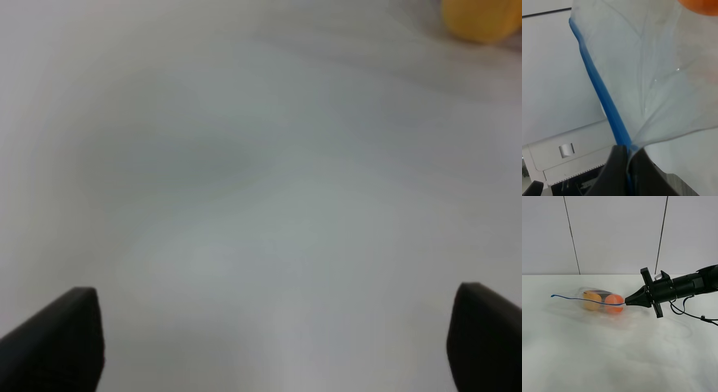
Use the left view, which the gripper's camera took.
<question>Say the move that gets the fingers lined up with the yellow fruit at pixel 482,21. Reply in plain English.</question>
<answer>19.3cm right and 4.6cm up should do it.</answer>
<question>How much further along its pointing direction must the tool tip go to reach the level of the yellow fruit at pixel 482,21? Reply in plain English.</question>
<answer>37.1cm from the fingertips.</answer>
